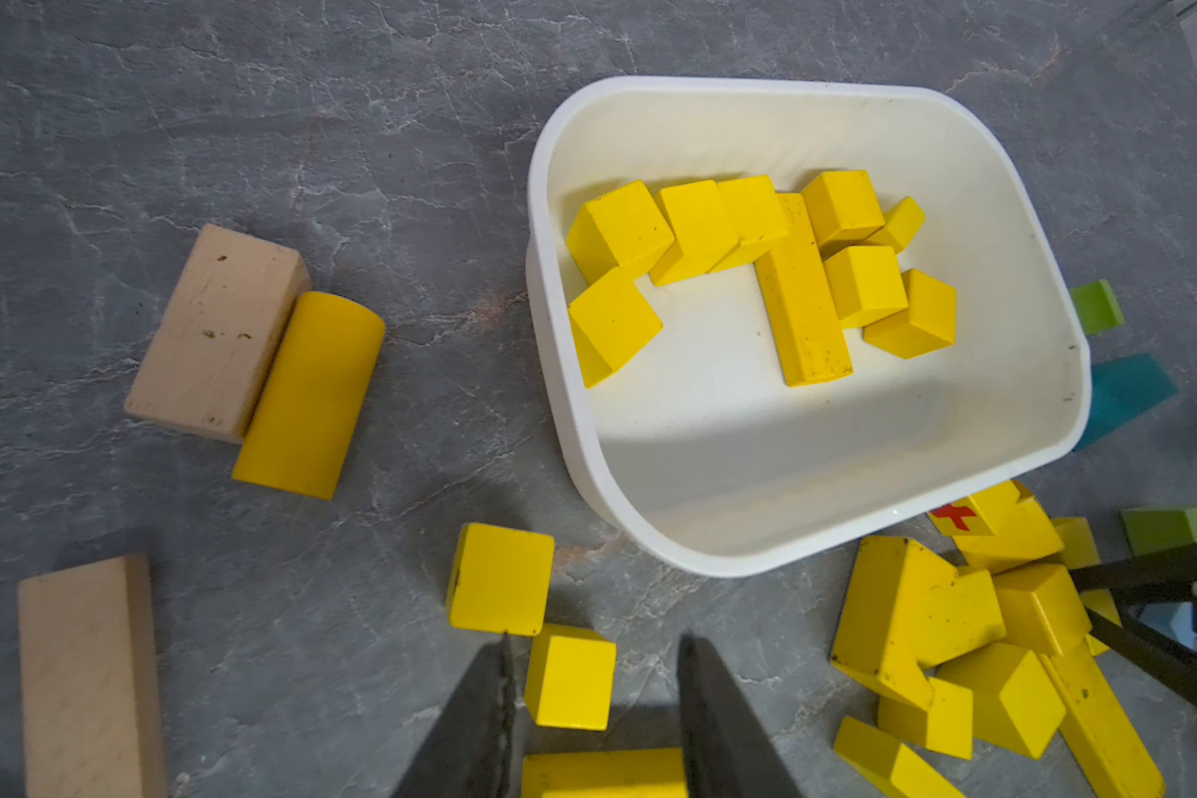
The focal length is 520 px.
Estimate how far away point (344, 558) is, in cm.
18.2
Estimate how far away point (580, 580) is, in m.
0.205
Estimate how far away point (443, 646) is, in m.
0.185
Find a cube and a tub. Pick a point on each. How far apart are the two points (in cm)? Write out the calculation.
Cube: at (571, 694), depth ≈ 17.1 cm
Tub: at (801, 466), depth ≈ 25.0 cm
Gap in the image plane ≈ 12.3 cm
Depth gap = 25.0 − 17.1 = 7.9 cm
Straight-line distance = √(gap in the image plane² + depth gap²) = √(12.3² + 7.9²) = 14.6 cm
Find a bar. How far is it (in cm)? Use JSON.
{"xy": [603, 794], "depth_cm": 16.2}
